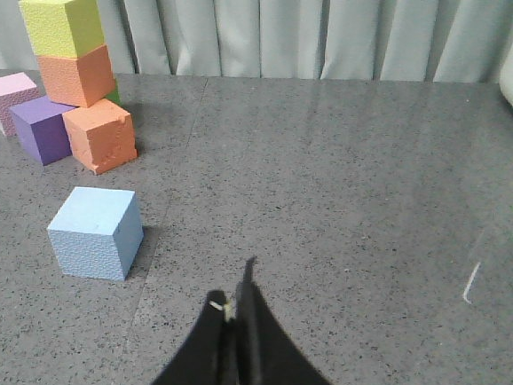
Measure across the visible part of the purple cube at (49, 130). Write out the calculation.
Physical span ≈ 8.2 cm
Endpoints: (38, 98), (59, 159)
Span in the image = √((59 - 38)² + (159 - 98)²) = 65 px
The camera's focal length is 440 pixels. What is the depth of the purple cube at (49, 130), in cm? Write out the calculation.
Depth = focal length · physical span / span in the image = 440 · 8.2 / 65 = 55.5 cm
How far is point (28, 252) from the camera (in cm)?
43.6
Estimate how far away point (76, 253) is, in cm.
39.0
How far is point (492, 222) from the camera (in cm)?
46.4
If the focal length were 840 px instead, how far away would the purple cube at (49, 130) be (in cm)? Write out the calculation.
Depth = focal length · physical span / span in the image = 840 · 8.2 / 65 = 106.0 cm
